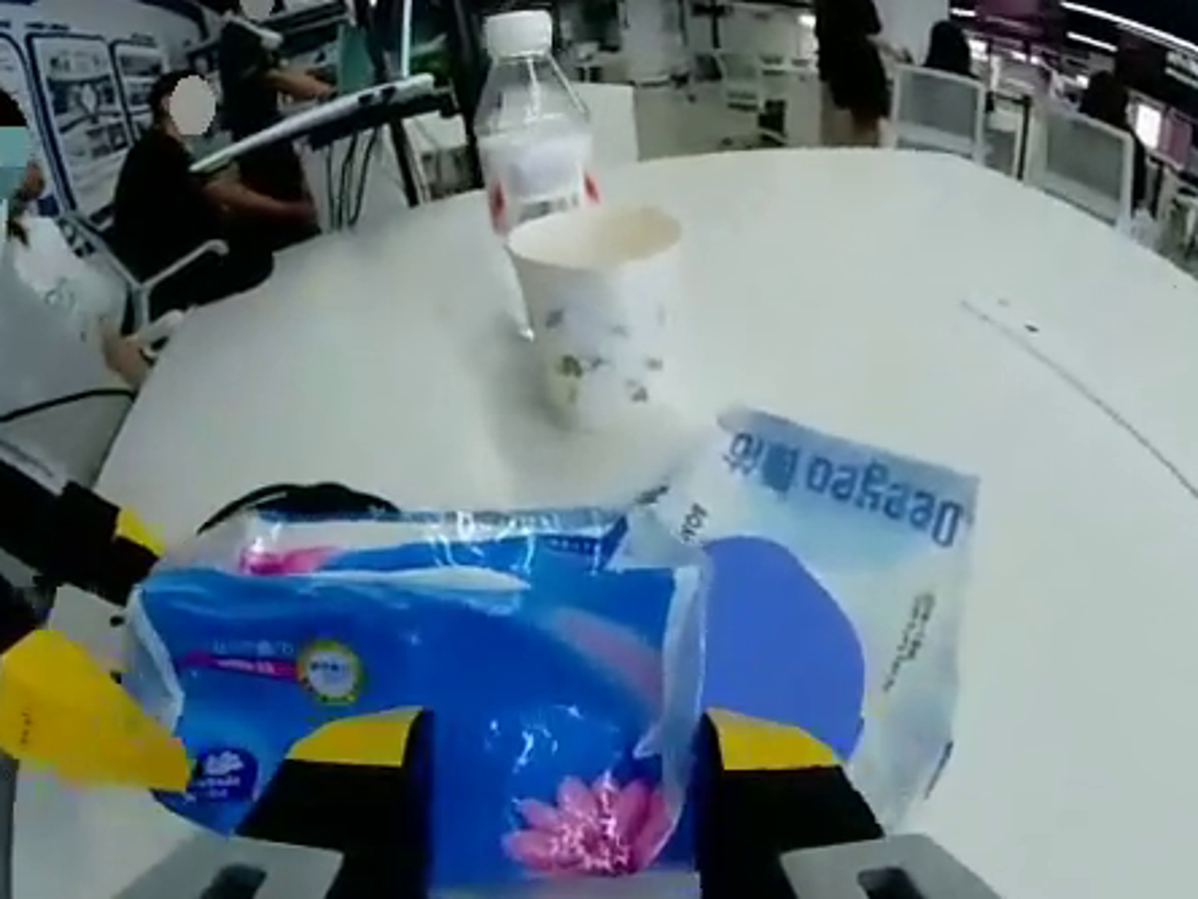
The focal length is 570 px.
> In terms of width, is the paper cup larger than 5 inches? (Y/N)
N.
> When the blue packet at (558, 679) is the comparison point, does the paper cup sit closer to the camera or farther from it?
Farther.
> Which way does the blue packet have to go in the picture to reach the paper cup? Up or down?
Up.
